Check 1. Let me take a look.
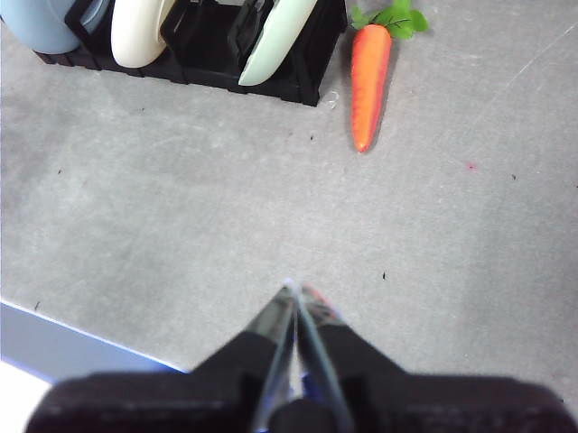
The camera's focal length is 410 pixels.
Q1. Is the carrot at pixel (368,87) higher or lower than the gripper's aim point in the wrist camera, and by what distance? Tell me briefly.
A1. The carrot at pixel (368,87) is 45 mm up.

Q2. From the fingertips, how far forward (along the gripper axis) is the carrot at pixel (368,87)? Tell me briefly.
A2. 311 mm or so.

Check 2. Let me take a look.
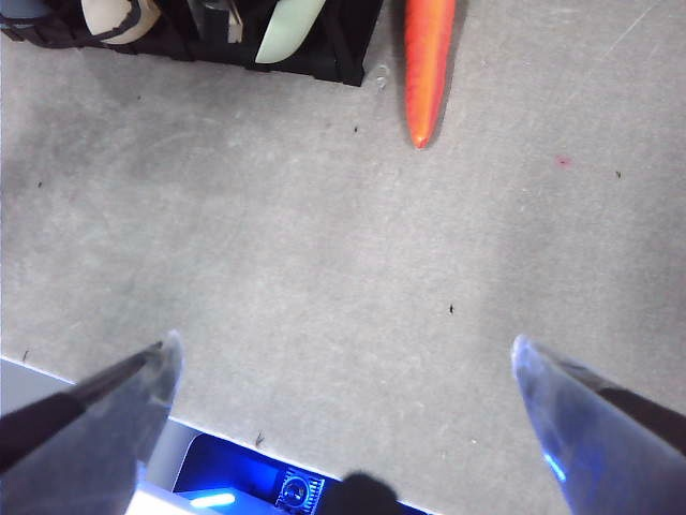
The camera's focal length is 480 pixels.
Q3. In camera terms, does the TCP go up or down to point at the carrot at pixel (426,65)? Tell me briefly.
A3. Up from the camera's view.

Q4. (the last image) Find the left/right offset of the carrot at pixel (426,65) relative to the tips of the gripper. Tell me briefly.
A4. Something like 57 mm to the right.

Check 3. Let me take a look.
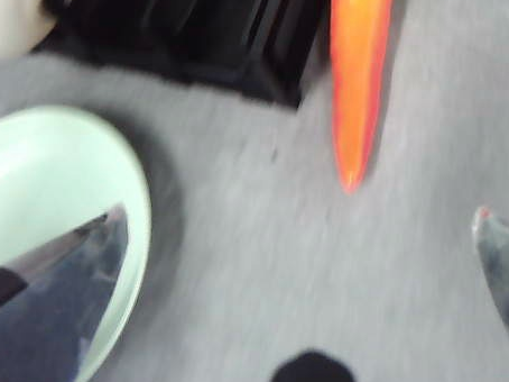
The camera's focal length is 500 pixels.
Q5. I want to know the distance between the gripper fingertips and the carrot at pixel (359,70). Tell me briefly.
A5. Distance is 195 mm.

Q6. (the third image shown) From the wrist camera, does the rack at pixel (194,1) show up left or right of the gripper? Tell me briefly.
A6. left

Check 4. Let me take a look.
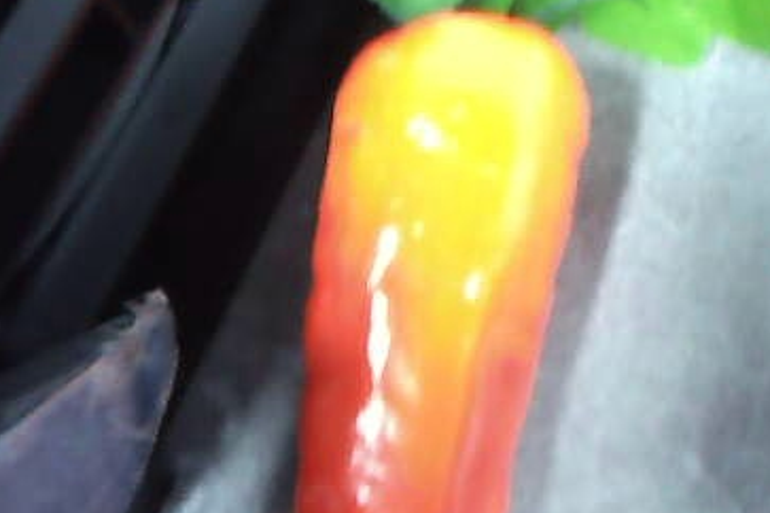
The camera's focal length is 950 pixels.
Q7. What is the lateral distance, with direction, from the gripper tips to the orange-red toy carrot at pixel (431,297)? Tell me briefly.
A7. Should be 11 mm to the left.

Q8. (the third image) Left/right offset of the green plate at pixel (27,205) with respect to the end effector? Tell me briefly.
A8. 200 mm to the left, approximately.

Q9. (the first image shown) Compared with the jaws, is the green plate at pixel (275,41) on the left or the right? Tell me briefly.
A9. I'd say left.

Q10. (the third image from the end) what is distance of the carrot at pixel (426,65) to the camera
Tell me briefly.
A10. The depth is 366 mm.

